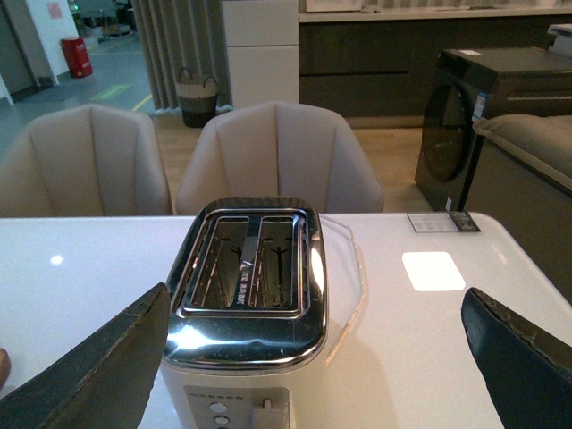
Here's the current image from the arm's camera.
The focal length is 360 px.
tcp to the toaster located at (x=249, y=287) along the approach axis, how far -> Still 7.2 inches.
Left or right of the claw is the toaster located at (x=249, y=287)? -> Left, I think.
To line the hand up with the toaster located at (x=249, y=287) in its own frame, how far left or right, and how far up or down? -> You'd move 1.7 inches left and 6.1 inches down.
